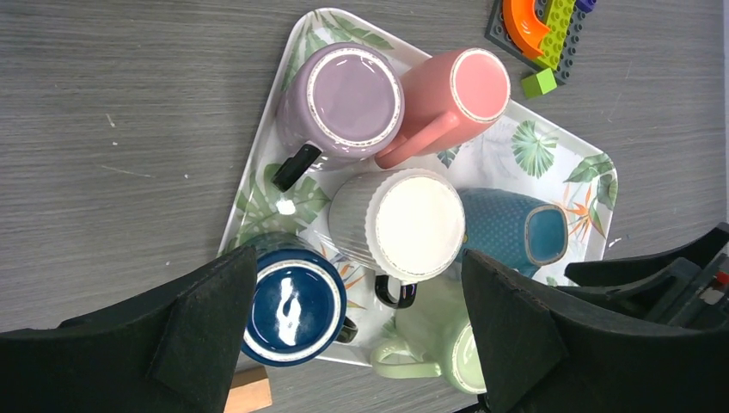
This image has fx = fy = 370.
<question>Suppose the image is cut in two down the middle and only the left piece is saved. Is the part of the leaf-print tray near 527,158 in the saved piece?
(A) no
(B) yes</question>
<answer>A</answer>
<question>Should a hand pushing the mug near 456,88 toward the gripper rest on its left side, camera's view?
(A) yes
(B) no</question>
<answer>B</answer>
